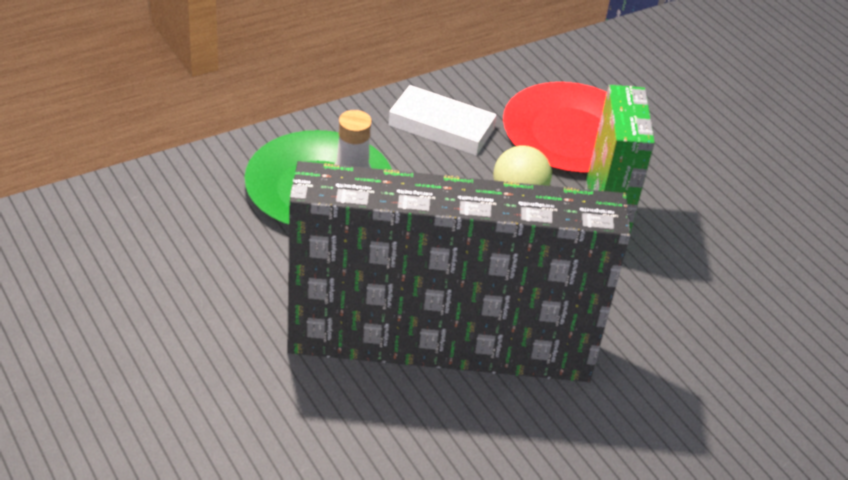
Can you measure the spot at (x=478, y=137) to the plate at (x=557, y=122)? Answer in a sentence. My estimate is 0.12 meters.
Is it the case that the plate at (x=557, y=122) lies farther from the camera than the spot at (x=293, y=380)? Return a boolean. true
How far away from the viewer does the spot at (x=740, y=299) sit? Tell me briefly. Roughly 1.41 meters from the viewpoint.
